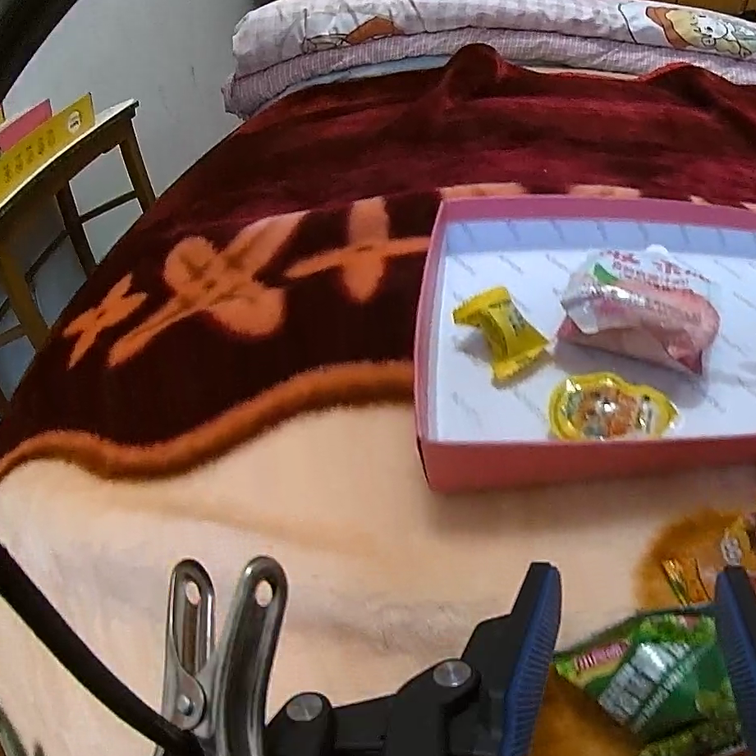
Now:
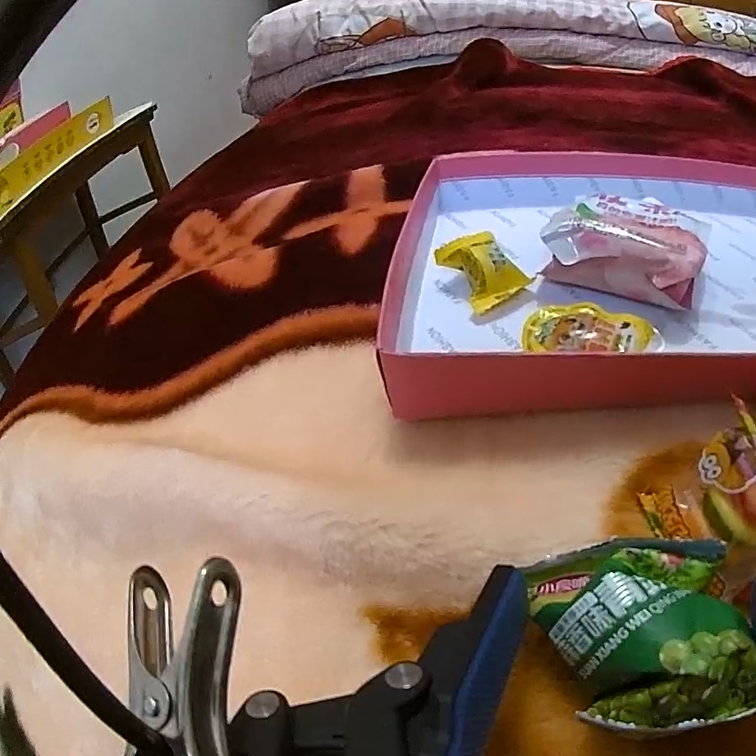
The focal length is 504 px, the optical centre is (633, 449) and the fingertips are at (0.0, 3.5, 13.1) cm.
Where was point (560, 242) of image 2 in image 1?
[579, 309]
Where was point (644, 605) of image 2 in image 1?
[675, 666]
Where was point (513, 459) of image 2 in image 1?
[549, 530]
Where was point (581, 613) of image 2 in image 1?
[624, 681]
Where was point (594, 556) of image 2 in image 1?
[628, 625]
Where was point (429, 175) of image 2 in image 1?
[439, 220]
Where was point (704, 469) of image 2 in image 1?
[726, 550]
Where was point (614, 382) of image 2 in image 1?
[639, 461]
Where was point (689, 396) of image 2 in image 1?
[705, 468]
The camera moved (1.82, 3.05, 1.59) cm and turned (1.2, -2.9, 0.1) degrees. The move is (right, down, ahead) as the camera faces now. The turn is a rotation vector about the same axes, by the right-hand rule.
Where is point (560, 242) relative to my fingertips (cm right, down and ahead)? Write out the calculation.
Match in image 1: (579, 309)
Lens distortion: too large to triangulate
Depth by eye ≈ 19.2 cm
Right of the camera ≈ -3.0 cm
Down from the camera ≈ -8.5 cm
Offset = (right, down, depth) − fingertips = (-3.0, -8.5, 19.2) − (0.0, 3.5, 13.1) = (-3.0, -12.0, 6.1) cm
Would closing now pinch that exact spot? no
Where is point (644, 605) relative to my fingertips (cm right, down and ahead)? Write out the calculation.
Match in image 1: (675, 666)
Lens distortion: too large to triangulate
Depth by eye ≈ 10.9 cm
Right of the camera = (x − centre x) × depth ÷ focal length = (644 − 633) × 10.9 ÷ 504 = 0.2 cm
Down from the camera = (y − centre y) × depth ÷ focal length = (605 − 449) × 10.9 ÷ 504 = 3.4 cm
Offset = (right, down, depth) − fingertips = (0.2, 3.4, 10.9) − (0.0, 3.5, 13.1) = (0.2, -0.1, -2.2) cm
Would closing now pinch that exact spot? yes
